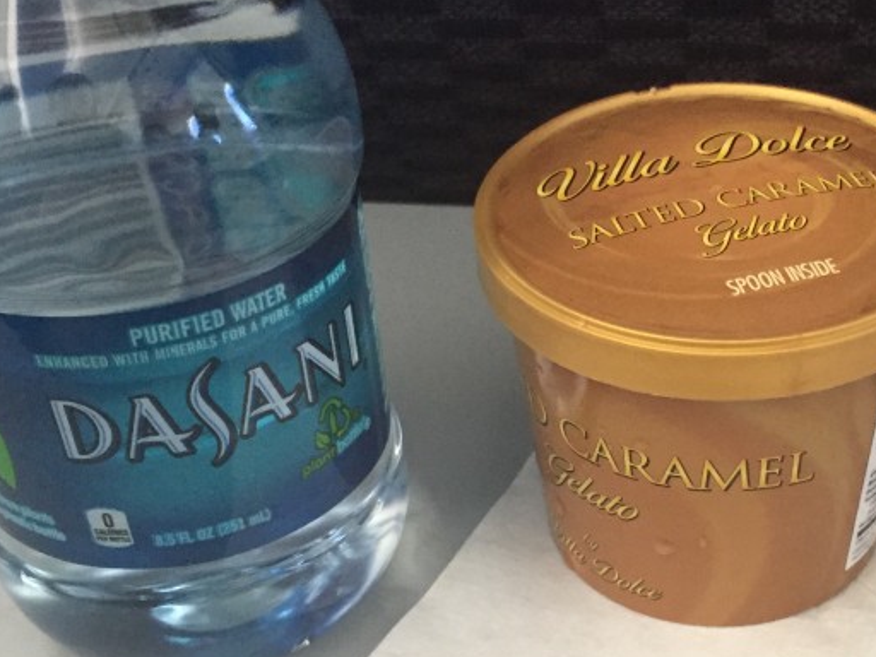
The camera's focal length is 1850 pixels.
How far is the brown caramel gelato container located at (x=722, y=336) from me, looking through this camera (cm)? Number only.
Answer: 24.4
